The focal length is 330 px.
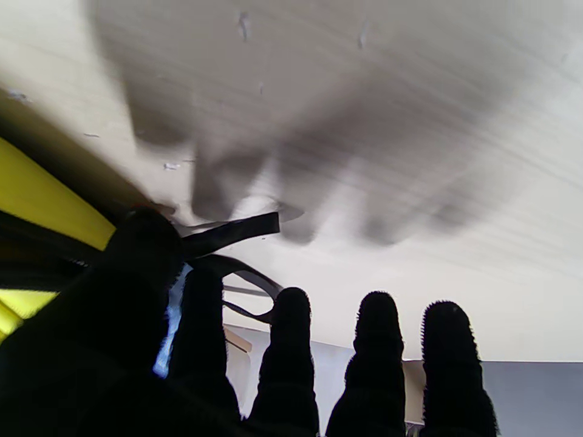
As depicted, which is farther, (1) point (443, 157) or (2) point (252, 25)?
(1) point (443, 157)

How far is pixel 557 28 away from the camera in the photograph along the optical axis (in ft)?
0.20

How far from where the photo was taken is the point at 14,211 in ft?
0.36

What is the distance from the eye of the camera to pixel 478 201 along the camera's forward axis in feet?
0.39

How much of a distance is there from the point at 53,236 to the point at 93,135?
38 mm

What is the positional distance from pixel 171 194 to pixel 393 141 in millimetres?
102

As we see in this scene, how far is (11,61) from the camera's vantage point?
93mm

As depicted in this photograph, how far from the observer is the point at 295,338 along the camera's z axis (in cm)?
13.1

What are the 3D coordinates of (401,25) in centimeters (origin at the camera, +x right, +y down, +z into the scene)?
(2.2, -3.8, 6.7)

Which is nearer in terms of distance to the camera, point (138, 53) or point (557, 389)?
point (138, 53)

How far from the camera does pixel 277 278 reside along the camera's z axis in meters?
0.25

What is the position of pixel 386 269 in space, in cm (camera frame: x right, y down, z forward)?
(5.8, 3.1, 20.1)

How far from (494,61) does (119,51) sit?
0.287ft

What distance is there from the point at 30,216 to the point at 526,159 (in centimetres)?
15.9

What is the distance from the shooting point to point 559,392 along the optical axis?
1.880 ft

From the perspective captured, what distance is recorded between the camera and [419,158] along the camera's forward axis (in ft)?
0.34

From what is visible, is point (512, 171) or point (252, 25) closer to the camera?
point (252, 25)

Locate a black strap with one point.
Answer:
(231, 231)
